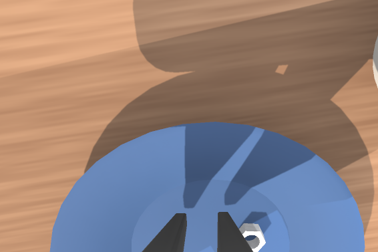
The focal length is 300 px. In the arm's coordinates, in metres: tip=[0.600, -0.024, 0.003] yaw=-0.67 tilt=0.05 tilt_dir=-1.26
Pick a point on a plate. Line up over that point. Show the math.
Plate: pixel (201, 187)
Where the gripper would land: (202, 211)
Offset right in the picture ≈ 0.000 m
Offset up in the picture ≈ 0.013 m
Picture right, in the arm's axes = (cos(yaw), sin(yaw)) = (cos(-0.67), sin(-0.67)) = (0.784, -0.621)
Picture up, in the arm's axes = (-sin(yaw), cos(yaw)) = (0.621, 0.784)
Move = offset right × picture right + offset up × picture up = 0.000 × (0.784, -0.621) + 0.013 × (0.621, 0.784) = (0.008, 0.010) m
New position = tip + move = (0.600, -0.024) + (0.008, 0.010) = (0.608, -0.014) m
Length of the move = √(0.008² + 0.010²) = 0.013 m
Already lined up (within 0.02 m)? 0.013 < 0.02, so yes
